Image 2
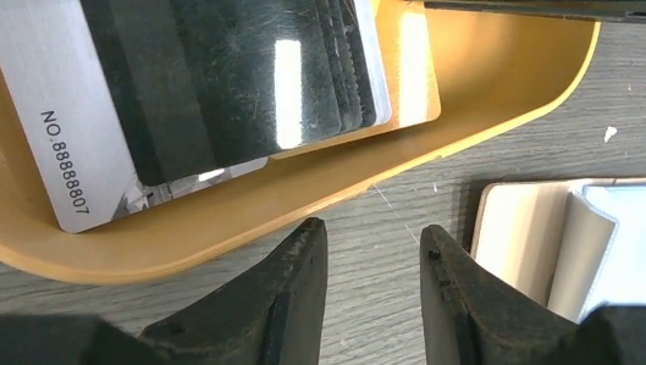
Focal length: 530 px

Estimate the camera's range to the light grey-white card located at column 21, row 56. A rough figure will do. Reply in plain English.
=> The camera depth at the light grey-white card located at column 21, row 56 is 5 inches.
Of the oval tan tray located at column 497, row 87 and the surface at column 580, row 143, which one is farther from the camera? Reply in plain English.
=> Checking the surface at column 580, row 143 against the oval tan tray located at column 497, row 87, the farther from the camera turns out to be the surface at column 580, row 143.
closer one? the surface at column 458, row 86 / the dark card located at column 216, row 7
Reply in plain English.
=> Weighing the surface at column 458, row 86 against the dark card located at column 216, row 7 for camera distance, the nearer is the dark card located at column 216, row 7.
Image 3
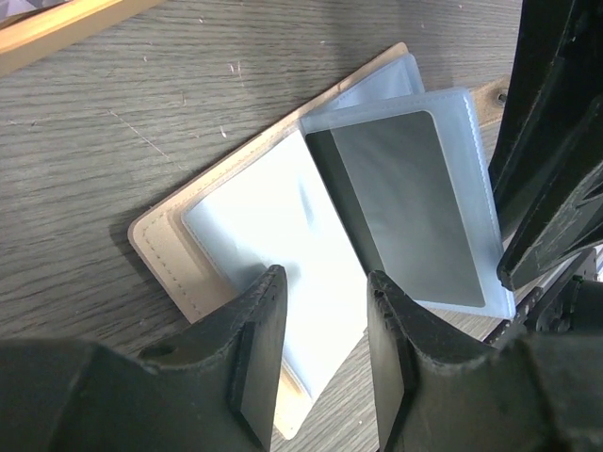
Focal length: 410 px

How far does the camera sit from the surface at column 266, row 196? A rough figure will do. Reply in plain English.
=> Seen from the camera, the surface at column 266, row 196 lies at a depth of 6 inches.
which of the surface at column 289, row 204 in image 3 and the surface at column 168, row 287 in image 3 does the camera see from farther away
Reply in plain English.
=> Looking at the surface at column 289, row 204 in image 3 and the surface at column 168, row 287 in image 3, the one further back is the surface at column 289, row 204 in image 3.
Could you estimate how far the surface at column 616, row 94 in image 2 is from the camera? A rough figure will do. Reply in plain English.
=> The z-distance from the camera to the surface at column 616, row 94 in image 2 is 10 inches.
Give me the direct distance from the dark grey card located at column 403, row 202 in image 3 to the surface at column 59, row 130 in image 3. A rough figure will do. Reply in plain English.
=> The estimated distance from the surface at column 59, row 130 in image 3 to the dark grey card located at column 403, row 202 in image 3 is 4 inches.
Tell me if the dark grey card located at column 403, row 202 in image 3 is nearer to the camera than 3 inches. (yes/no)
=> no
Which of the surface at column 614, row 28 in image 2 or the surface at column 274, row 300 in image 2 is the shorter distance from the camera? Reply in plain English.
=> From the camera's viewpoint, the closer of the surface at column 614, row 28 in image 2 and the surface at column 274, row 300 in image 2 is the surface at column 274, row 300 in image 2.
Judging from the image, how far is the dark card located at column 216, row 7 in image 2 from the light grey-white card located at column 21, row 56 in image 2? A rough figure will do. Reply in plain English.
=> The light grey-white card located at column 21, row 56 in image 2 lies at a distance from the dark card located at column 216, row 7 in image 2 of about 2 inches.
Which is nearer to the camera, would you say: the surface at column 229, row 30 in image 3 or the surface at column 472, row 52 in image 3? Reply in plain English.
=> Measured from the camera, the closer of the surface at column 229, row 30 in image 3 and the surface at column 472, row 52 in image 3 is the surface at column 229, row 30 in image 3.
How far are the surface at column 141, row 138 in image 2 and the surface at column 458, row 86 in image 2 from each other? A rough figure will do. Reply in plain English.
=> The segment joining the surface at column 141, row 138 in image 2 and the surface at column 458, row 86 in image 2 has a length of 4 inches.
